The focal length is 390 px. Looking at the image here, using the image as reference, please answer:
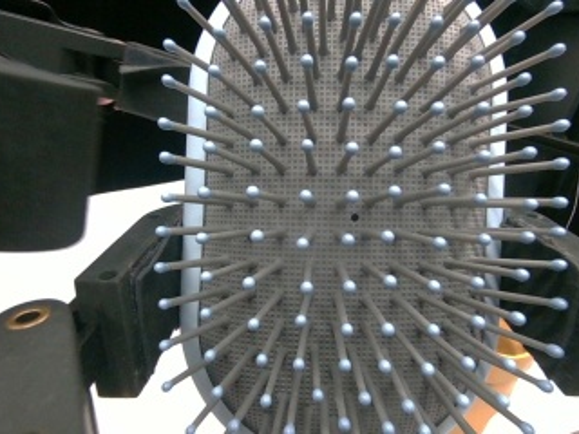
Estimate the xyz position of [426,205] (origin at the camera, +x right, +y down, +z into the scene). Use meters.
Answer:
(0.028, -0.002, 0.079)

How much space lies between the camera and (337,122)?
0.273ft

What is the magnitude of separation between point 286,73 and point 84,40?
0.08m

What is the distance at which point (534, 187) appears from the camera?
141.2cm

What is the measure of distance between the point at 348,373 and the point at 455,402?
2.1 centimetres

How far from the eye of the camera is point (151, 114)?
0.14m

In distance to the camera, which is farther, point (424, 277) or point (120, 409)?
point (120, 409)

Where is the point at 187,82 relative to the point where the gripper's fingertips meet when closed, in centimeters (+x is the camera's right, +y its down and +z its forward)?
(-5.0, -5.5, 3.1)

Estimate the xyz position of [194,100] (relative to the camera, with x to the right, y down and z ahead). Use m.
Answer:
(-0.022, -0.027, 0.093)

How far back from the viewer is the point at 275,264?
0.263 feet

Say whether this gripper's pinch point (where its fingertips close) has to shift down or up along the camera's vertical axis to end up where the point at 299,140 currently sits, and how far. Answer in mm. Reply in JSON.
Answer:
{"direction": "up", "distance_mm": 23}

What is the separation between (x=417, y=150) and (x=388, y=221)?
0.054 feet

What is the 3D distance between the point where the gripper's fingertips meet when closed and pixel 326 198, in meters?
0.03

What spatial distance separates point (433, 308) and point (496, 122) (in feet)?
0.13

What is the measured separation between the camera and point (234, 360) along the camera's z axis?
3.30 inches

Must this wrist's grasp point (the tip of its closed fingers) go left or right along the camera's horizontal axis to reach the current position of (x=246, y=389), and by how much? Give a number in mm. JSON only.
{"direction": "left", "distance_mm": 22}

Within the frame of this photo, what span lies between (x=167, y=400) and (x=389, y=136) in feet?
0.69

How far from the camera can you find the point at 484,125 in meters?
0.08

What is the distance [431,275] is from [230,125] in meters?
0.05

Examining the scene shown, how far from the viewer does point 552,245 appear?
77 millimetres

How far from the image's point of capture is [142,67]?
0.14 metres

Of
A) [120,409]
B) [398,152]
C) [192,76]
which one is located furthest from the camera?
[120,409]

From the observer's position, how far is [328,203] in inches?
3.25

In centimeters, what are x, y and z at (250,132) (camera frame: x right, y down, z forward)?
(-0.8, -1.7, 8.2)

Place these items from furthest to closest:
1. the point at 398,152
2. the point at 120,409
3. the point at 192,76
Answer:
1. the point at 120,409
2. the point at 192,76
3. the point at 398,152

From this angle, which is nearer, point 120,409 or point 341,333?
point 341,333
